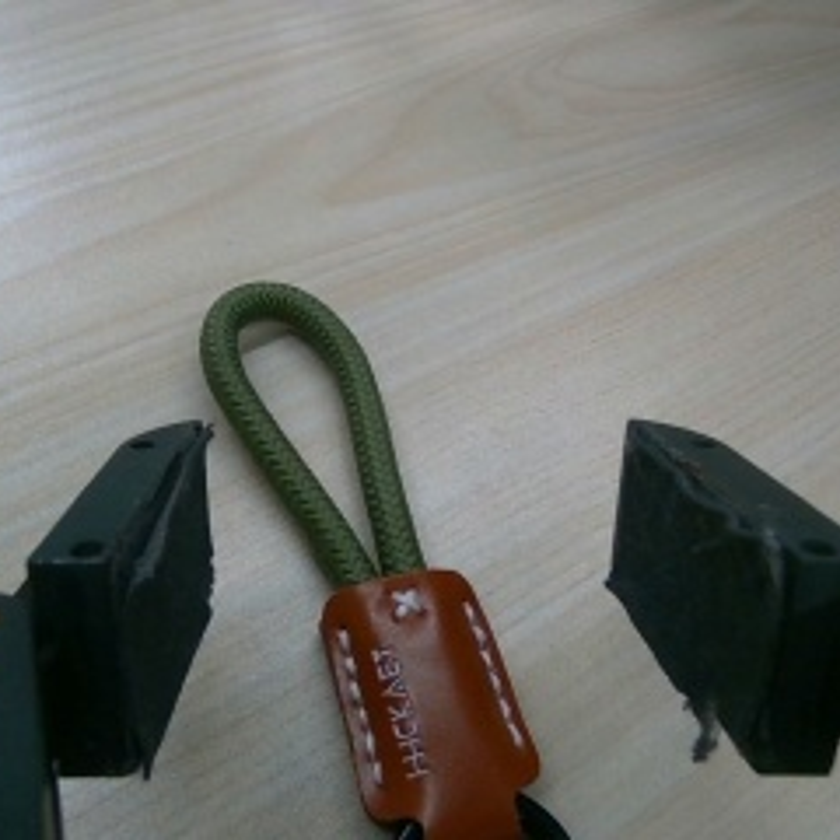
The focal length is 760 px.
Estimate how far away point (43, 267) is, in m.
0.156
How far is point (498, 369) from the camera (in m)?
0.154
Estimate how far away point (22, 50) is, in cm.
19.4
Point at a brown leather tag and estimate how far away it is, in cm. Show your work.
Position in the image: (439, 733)
Edges: (350, 733), (513, 692)
Span in the image = √((513 − 350)² + (733 − 692)²) = 168 px
Physical span ≈ 2.4 cm
Depth = focal length × physical span ÷ span in the image = 760 × 2.4 ÷ 168 = 10.9 cm
